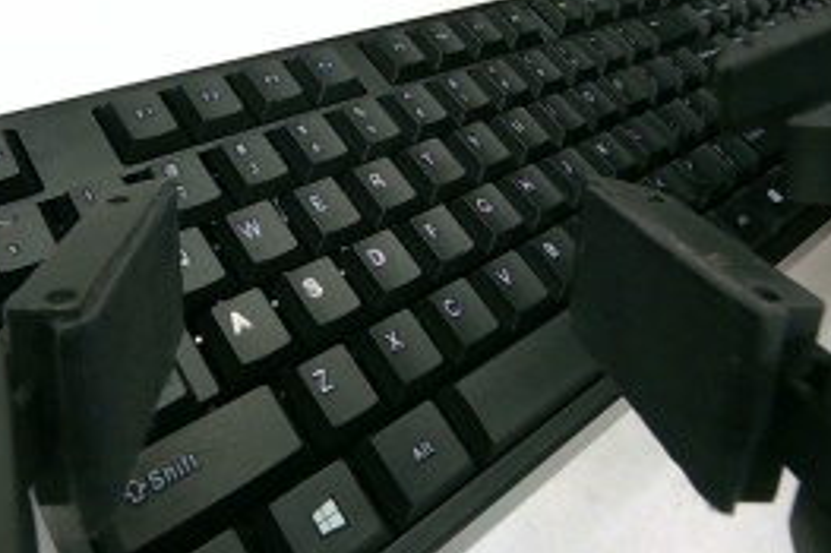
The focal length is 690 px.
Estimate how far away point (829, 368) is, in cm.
6.4
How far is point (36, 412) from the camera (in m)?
0.069
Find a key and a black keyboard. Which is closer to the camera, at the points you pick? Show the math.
Key: at (535, 374), depth ≈ 15.6 cm
Black keyboard: at (377, 153), depth ≈ 18.6 cm
Compare the depths: 15.6 < 18.6
Closer to the camera: key
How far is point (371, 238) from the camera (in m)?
0.164
